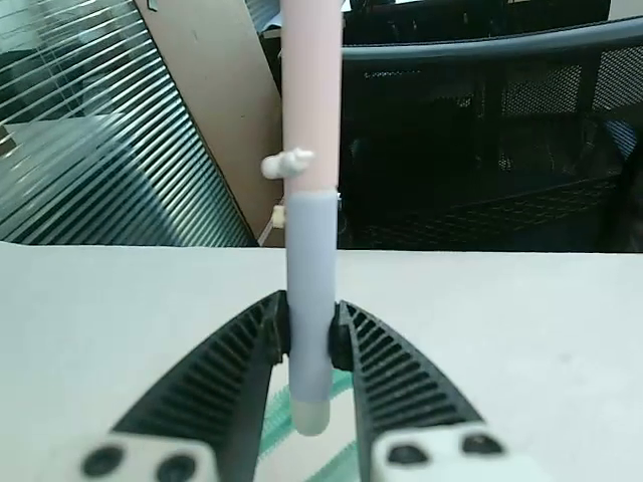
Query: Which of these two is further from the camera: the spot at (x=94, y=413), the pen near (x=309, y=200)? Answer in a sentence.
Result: Ranking the spot at (x=94, y=413) and the pen near (x=309, y=200) by depth, the farther comes out as the spot at (x=94, y=413).
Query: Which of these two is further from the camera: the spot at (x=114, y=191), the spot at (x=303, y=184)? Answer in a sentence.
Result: Ranking the spot at (x=114, y=191) and the spot at (x=303, y=184) by depth, the farther comes out as the spot at (x=114, y=191).
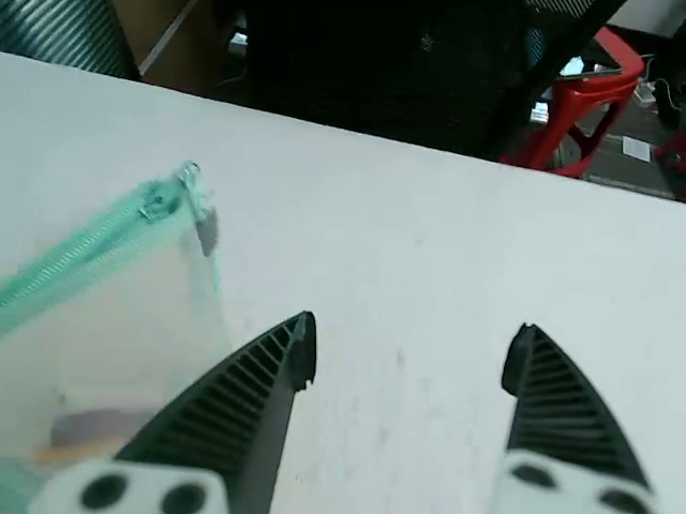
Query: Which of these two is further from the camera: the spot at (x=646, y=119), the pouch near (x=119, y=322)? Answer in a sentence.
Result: Ranking the spot at (x=646, y=119) and the pouch near (x=119, y=322) by depth, the farther comes out as the spot at (x=646, y=119).
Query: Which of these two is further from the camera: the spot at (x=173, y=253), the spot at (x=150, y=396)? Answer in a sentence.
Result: Ranking the spot at (x=173, y=253) and the spot at (x=150, y=396) by depth, the farther comes out as the spot at (x=173, y=253).
